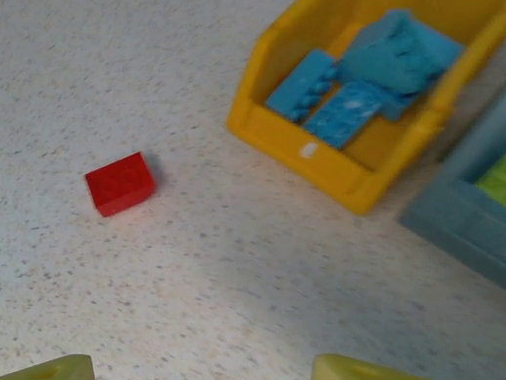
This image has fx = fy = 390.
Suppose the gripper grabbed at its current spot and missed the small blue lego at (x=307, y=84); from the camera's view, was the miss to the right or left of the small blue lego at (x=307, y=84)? left
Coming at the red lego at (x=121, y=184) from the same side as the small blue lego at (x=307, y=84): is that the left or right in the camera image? right
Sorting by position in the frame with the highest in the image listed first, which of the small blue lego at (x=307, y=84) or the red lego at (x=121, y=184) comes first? the small blue lego
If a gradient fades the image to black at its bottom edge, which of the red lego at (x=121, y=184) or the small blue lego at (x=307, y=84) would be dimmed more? the red lego
